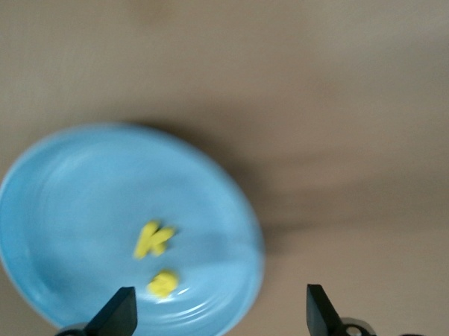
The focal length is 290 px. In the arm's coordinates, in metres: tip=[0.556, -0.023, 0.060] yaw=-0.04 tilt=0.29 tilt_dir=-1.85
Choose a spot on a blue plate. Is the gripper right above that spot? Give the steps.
Blue plate: at (67, 187)
Spot straight below the gripper: (232, 236)
Error right in the picture: about -0.123 m
Error up in the picture: about 0.038 m
Picture right, in the arm's axes = (cos(yaw), sin(yaw)) = (cos(-0.04), sin(-0.04)) = (0.999, -0.040)
Picture up, in the arm's axes = (-sin(yaw), cos(yaw)) = (0.040, 0.999)
Move = error right * picture right + error up * picture up = -0.123 * (0.999, -0.040) + 0.038 * (0.040, 0.999) = (-0.121, 0.043) m
New position = tip + move = (0.556, -0.023) + (-0.121, 0.043) = (0.435, 0.020) m
Distance to move = sqrt((-0.121)^2 + 0.043^2) = 0.128 m
Lined up (within 0.02 m)? 0.128 >= 0.02, so no
